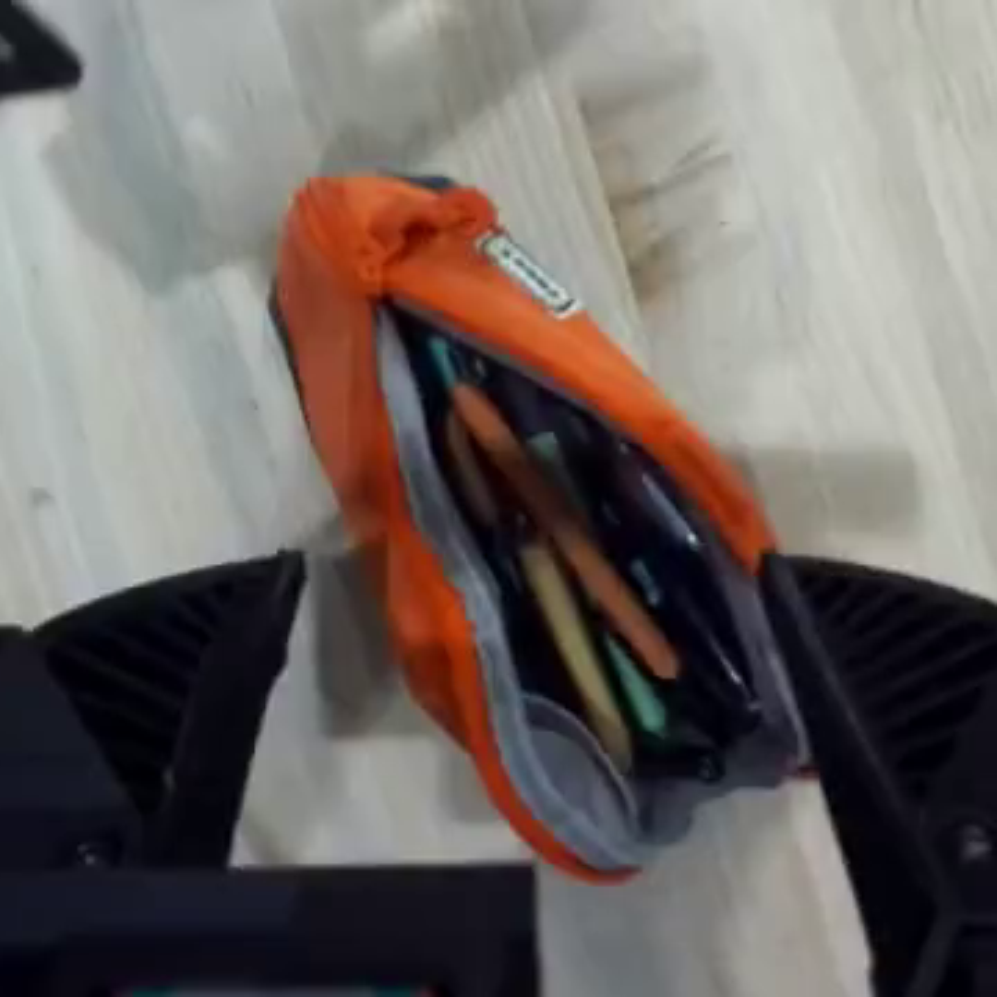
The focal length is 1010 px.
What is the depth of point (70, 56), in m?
0.208
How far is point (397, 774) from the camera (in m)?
0.360
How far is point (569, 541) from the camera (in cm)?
31.6
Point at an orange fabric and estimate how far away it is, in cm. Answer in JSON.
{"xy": [378, 234], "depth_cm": 25.8}
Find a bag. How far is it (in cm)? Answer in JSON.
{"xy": [560, 530], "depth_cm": 31.5}
